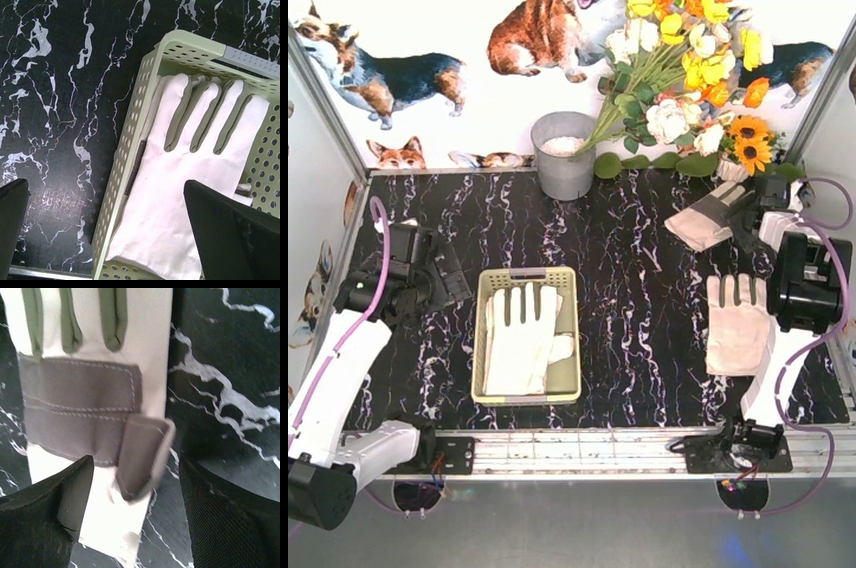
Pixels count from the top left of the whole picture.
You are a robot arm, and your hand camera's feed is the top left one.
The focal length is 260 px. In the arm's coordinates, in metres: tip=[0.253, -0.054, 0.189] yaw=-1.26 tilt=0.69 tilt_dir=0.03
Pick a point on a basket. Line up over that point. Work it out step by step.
Basket: at (121, 183)
Spot straight below the gripper: (75, 137)
Error right in the image ≈ 0.037 m
Error up in the image ≈ -0.034 m
Image right, in the arm's axes = (cos(yaw), sin(yaw)) = (cos(-1.26), sin(-1.26)) = (0.306, -0.952)
Image up, in the arm's axes = (-sin(yaw), cos(yaw)) = (0.952, 0.306)
Move = error right · image right + error up · image up = 0.037 · (0.306, -0.952) + (-0.034) · (0.952, 0.306) = (-0.021, -0.046) m
Goal = tip + move = (0.253, -0.054) + (-0.021, -0.046) = (0.232, -0.100) m
Length of the move = √((-0.021)² + (-0.046)²) = 0.051 m
Lined up already (within 0.02 m)? 0.051 ≥ 0.02, so no
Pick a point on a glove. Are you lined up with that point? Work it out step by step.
Glove: at (190, 163)
Spot straight below the gripper: (75, 137)
Error right in the image ≈ 0.137 m
Error up in the image ≈ -0.030 m
Image right, in the arm's axes = (cos(yaw), sin(yaw)) = (cos(-1.26), sin(-1.26)) = (0.306, -0.952)
Image up, in the arm's axes = (-sin(yaw), cos(yaw)) = (0.952, 0.306)
Move = error right · image right + error up · image up = 0.137 · (0.306, -0.952) + (-0.030) · (0.952, 0.306) = (0.013, -0.140) m
Goal = tip + move = (0.253, -0.054) + (0.013, -0.140) = (0.266, -0.194) m
Length of the move = √(0.013² + (-0.140)²) = 0.141 m
Lined up (within 0.02 m)? 0.141 ≥ 0.02, so no
